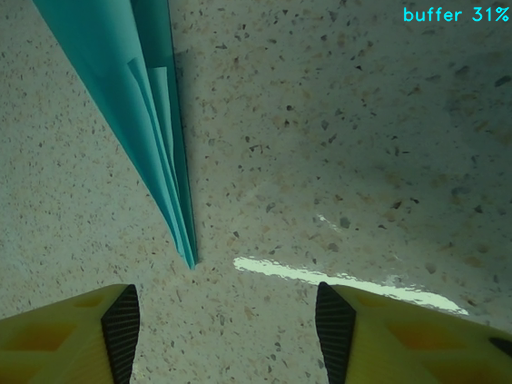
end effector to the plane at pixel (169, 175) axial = 66 millimetres
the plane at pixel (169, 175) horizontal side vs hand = left
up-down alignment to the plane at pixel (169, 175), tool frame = up by 3 millimetres
